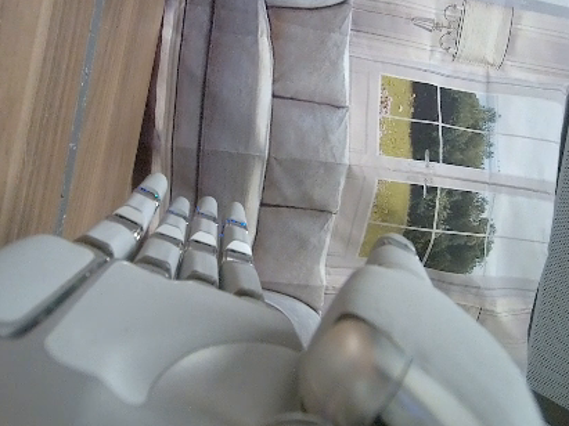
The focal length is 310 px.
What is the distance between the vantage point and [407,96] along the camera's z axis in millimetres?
617

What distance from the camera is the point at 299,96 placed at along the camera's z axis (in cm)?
55.9

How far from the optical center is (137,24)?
1.270 ft

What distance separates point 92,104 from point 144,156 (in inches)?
8.60

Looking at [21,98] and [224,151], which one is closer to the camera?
[21,98]

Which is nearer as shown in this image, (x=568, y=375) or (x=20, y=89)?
(x=20, y=89)

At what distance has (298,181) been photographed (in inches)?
22.45

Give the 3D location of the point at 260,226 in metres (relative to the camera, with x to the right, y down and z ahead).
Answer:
(-0.048, 0.023, 0.585)

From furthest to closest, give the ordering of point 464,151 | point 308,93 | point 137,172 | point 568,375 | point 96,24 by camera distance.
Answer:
point 568,375 → point 464,151 → point 308,93 → point 137,172 → point 96,24

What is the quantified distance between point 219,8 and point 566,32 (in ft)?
2.332

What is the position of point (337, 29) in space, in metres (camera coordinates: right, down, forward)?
(0.096, -0.320, 0.591)

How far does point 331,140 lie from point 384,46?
0.695 ft

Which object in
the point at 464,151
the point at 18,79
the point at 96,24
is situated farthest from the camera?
the point at 464,151

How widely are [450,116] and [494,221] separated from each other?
21.4 centimetres

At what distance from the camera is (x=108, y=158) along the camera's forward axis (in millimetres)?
368

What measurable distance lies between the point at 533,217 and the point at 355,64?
1.541 feet

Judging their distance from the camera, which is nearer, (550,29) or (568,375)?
(550,29)

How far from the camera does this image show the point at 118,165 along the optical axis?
41.7 cm

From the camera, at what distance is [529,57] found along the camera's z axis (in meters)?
0.683

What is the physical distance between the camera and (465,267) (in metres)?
0.645

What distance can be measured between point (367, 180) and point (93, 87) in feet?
1.482

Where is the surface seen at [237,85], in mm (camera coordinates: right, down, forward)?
(-85, -208, 533)

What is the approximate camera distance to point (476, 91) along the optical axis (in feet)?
2.164
